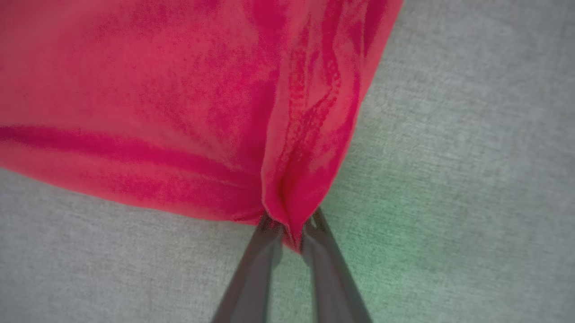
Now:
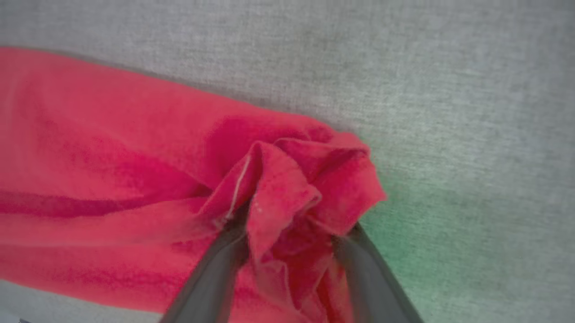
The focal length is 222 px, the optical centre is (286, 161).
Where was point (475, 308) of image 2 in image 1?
out of view
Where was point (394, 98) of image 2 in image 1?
[379, 174]
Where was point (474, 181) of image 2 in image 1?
[442, 250]
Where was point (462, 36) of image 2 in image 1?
[448, 120]
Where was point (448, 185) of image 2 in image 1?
[420, 253]
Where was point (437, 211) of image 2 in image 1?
[408, 274]
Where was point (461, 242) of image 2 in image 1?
[426, 299]
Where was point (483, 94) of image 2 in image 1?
[459, 175]
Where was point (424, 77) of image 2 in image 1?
[409, 156]
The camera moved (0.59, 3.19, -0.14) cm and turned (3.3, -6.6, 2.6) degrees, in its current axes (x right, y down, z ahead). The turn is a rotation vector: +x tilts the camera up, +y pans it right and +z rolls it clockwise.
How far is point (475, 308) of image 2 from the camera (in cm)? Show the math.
Same point in image 1: out of view, so can't triangulate
Depth by eye ≈ 9.1 cm
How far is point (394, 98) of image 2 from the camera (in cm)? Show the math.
Same point in image 1: (379, 174)
Lens distortion: small
Without the rotation = (379, 174) rotated by (-3.3, 6.6, -2.6) degrees = (412, 183)
Disparity in y = 183 − 98 = 85 px
Pixels from centre = 183 − 161 = 22 px
Depth = (focal length × move down − pixels from centre × move ahead) ÷ disparity = (222 × 3.19 − 22 × (-0.14)) ÷ 85 = (708.18 − (-3.08)) ÷ 85 = 711.26 ÷ 85 = 8.4 cm
